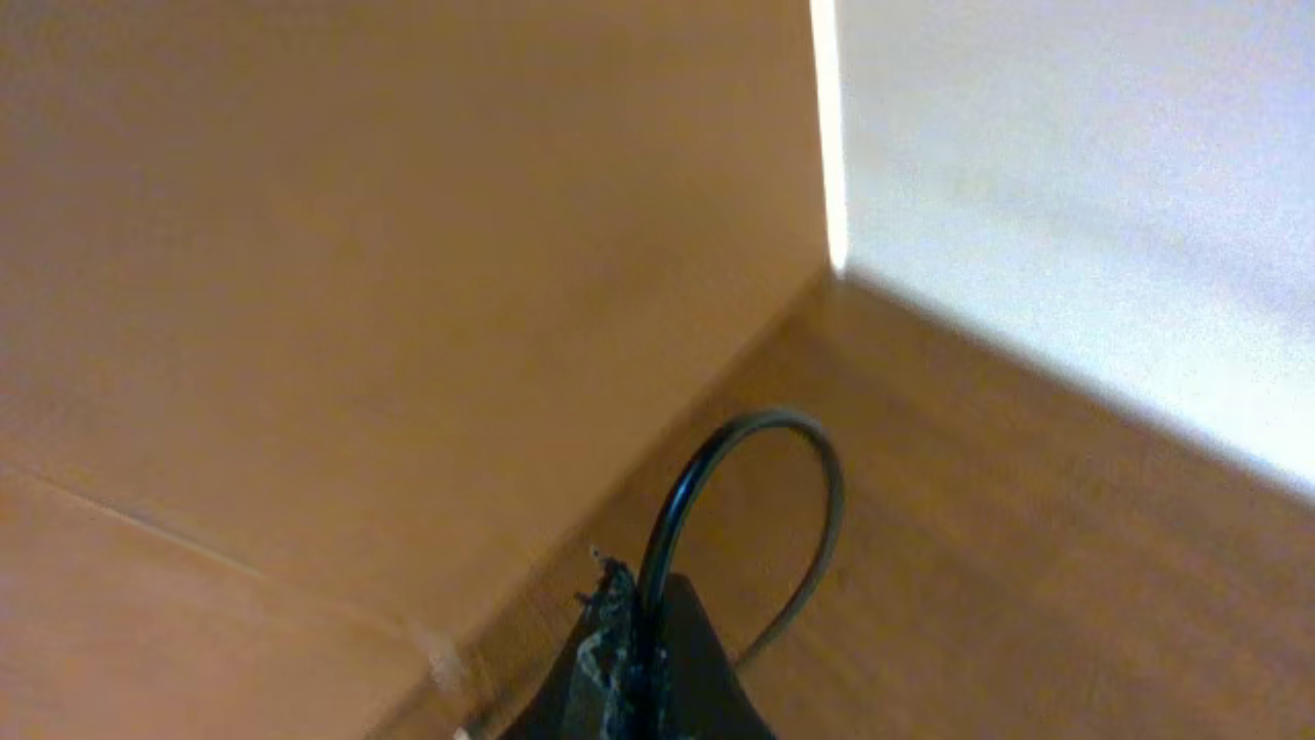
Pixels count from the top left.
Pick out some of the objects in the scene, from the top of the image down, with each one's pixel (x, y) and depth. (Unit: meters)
- brown wooden panel: [368, 305]; 0.301 m
- brown wooden panel: [1020, 556]; 0.412 m

